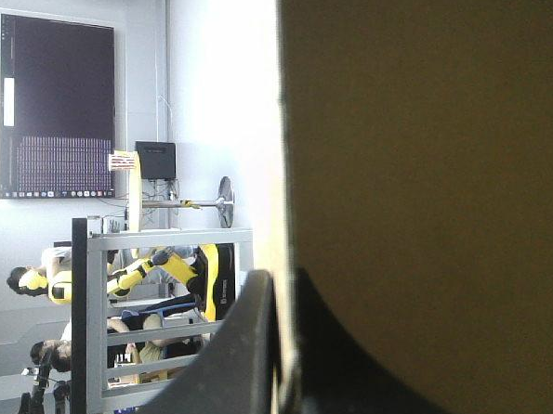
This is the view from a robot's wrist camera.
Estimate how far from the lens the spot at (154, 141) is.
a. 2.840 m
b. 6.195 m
b. 6.195 m
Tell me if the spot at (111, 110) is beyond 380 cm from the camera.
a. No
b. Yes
b. Yes
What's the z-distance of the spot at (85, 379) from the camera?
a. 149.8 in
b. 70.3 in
b. 70.3 in
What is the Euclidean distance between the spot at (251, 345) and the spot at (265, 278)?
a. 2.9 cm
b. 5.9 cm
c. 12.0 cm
a. 2.9 cm
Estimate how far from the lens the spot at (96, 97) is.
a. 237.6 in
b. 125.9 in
a. 237.6 in
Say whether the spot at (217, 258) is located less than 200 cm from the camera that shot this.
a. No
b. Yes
a. No
